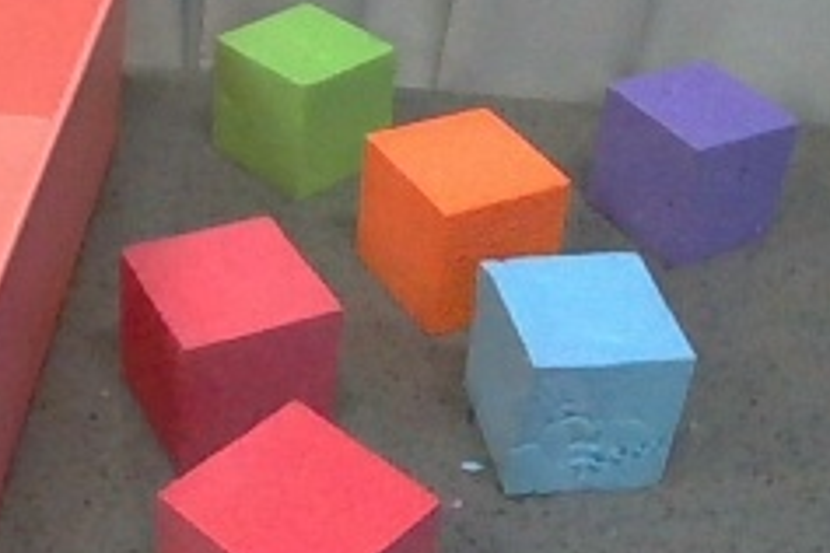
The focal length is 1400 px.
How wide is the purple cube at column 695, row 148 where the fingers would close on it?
8.1 centimetres.
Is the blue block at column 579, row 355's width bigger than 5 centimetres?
Yes.
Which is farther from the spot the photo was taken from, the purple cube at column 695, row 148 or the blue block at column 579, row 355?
The purple cube.
